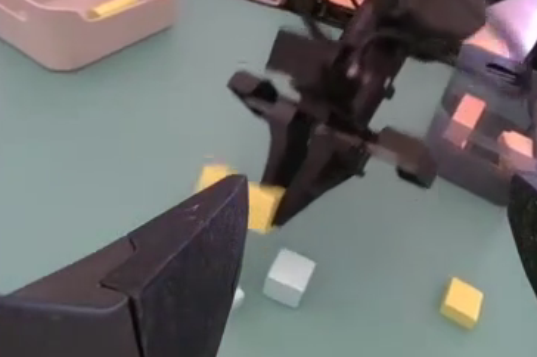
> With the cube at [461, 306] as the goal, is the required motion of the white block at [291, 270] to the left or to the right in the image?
right
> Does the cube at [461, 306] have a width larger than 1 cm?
yes
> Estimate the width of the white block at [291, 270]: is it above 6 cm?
no
